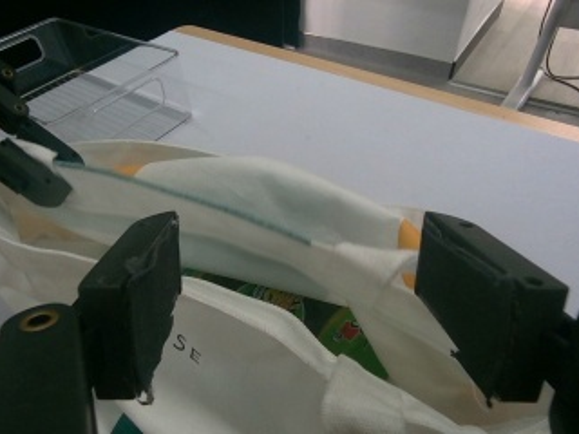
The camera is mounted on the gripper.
[request] Does this frame include the bag? Write 1 for yes and 0 for no.
[reply] 1
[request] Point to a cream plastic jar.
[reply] Not in the image
[request] How far away from the viewer does pixel (400,82) sit?
[reply] 0.513 meters
